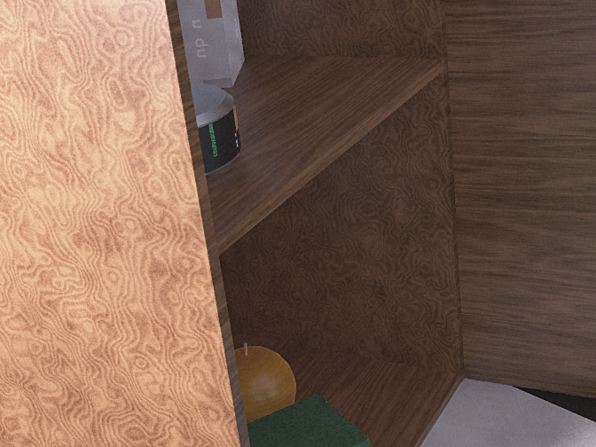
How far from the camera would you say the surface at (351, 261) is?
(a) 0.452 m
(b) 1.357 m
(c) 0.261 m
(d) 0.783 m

(d)

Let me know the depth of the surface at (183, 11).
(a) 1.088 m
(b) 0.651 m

(b)

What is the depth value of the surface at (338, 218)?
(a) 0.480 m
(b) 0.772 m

(b)

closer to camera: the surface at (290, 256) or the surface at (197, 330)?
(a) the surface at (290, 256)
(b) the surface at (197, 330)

(b)

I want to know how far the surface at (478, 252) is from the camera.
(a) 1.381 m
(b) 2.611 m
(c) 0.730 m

(c)

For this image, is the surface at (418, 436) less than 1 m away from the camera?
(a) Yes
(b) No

(a)

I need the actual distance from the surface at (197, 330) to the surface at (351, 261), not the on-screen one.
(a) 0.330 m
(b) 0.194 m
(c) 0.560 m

(a)

